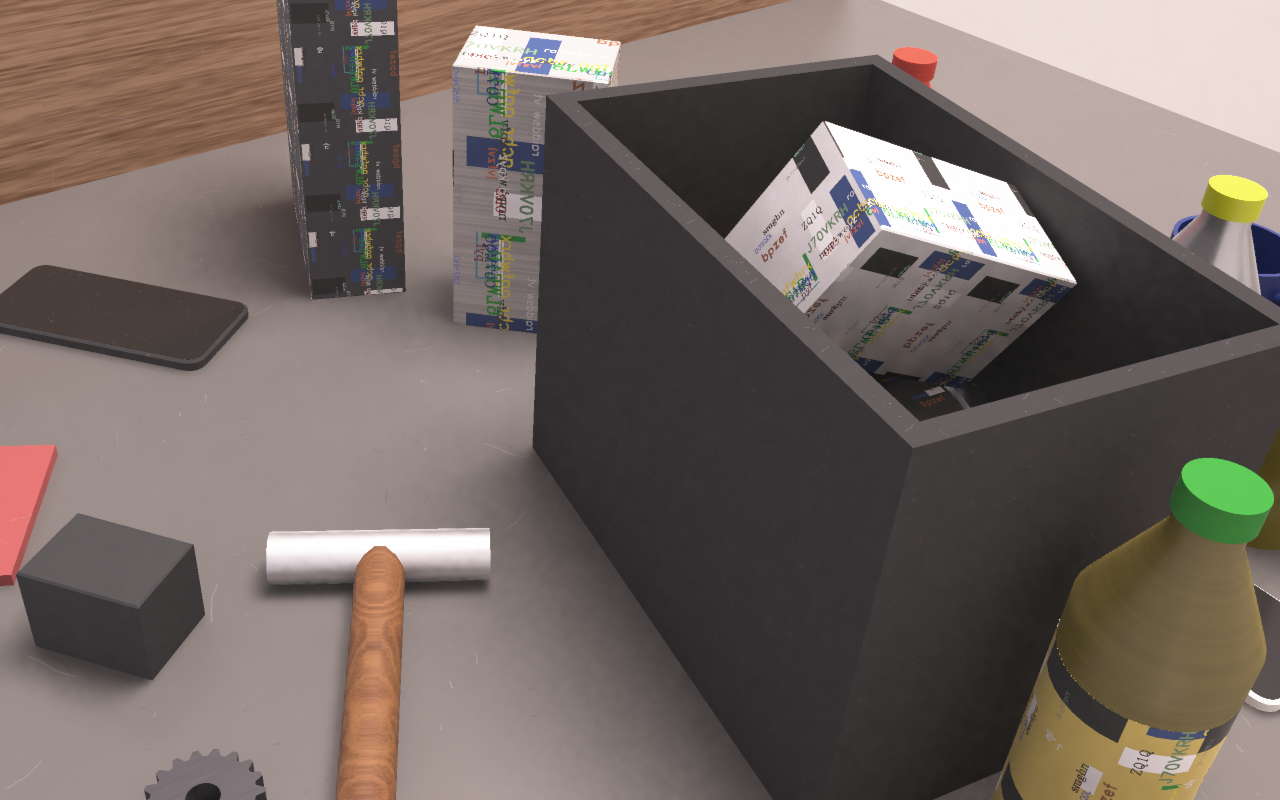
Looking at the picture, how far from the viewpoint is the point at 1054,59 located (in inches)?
118.20

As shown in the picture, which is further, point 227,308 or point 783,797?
point 227,308

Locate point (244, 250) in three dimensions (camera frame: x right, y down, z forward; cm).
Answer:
(-28.1, -10.6, 91.9)

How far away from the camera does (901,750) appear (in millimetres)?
540

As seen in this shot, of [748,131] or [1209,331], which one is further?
[748,131]

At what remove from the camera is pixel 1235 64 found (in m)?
2.898

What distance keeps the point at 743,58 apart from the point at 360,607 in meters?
0.847

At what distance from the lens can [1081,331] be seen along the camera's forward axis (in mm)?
607

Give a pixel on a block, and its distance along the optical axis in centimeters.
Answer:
(112,595), 57.6 centimeters

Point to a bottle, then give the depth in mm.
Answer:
(1150, 654), 449 mm

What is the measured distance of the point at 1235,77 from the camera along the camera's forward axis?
291.3 centimetres

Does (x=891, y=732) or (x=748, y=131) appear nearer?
(x=891, y=732)

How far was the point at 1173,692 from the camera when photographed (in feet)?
1.471

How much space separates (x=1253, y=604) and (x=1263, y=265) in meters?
0.496

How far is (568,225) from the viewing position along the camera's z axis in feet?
2.114

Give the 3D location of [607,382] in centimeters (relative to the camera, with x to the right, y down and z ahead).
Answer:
(-1.6, -0.9, 64.2)

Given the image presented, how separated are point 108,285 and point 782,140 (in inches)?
18.03

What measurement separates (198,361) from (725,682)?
401 millimetres

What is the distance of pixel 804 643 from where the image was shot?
1.700 ft
